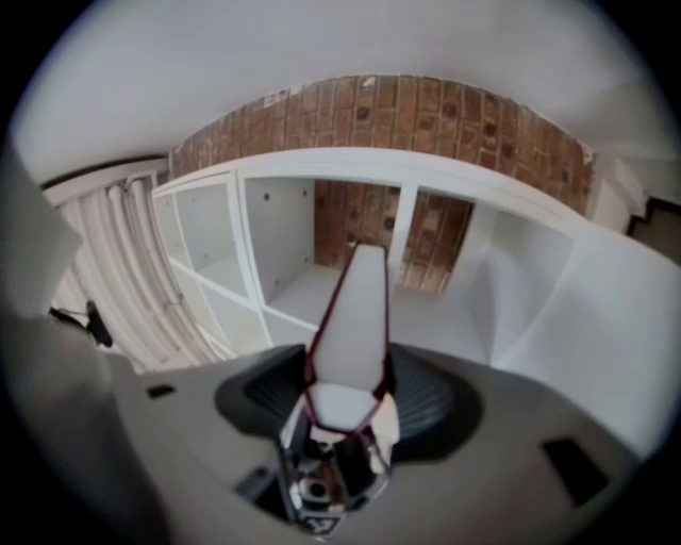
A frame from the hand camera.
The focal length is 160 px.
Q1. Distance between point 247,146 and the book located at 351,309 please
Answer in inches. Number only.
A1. 29.2

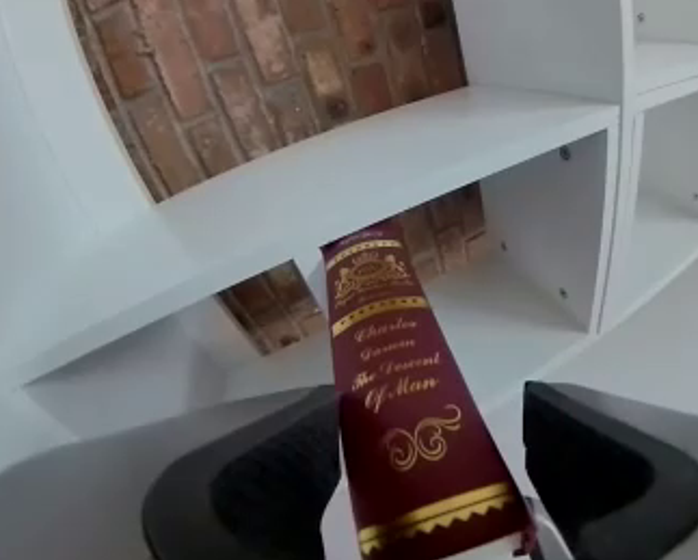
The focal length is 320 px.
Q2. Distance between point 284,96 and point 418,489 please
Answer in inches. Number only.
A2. 17.4

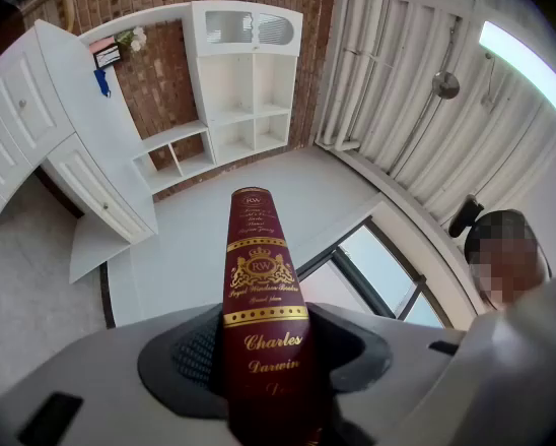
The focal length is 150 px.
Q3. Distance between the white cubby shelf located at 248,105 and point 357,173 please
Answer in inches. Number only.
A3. 56.3

